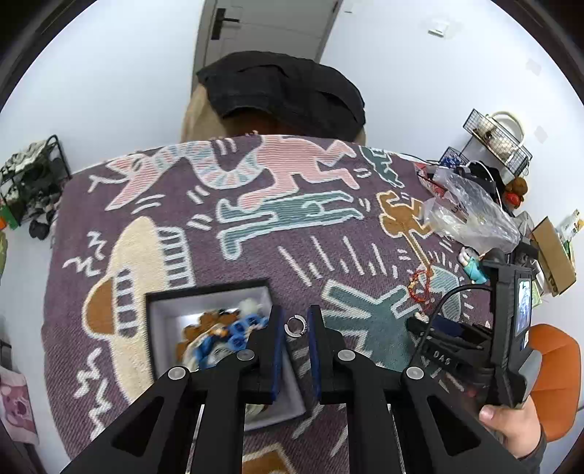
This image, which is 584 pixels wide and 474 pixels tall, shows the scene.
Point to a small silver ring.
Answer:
(294, 325)

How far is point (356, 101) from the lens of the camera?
0.527 metres

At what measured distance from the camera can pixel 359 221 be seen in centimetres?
33.3

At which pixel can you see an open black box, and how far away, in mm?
[210,292], 166 mm

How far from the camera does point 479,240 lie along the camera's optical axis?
12.74 inches

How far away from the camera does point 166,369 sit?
13.5cm

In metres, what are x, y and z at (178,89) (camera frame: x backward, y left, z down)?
(-0.992, 0.729, -1.034)

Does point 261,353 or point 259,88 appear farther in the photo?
point 259,88

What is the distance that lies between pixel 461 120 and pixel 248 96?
0.839m

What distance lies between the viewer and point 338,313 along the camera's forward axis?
23.8 centimetres

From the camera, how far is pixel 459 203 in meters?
0.384

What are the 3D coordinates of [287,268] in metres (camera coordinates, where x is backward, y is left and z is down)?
(-0.253, 0.008, 0.017)

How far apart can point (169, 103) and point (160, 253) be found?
142.7 centimetres

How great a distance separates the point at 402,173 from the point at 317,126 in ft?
0.811

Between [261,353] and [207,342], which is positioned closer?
[261,353]

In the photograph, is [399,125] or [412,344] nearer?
[412,344]

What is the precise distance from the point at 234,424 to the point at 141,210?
0.961 feet

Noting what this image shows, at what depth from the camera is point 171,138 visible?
1.271 meters

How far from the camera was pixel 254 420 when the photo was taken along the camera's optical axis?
13.5 cm
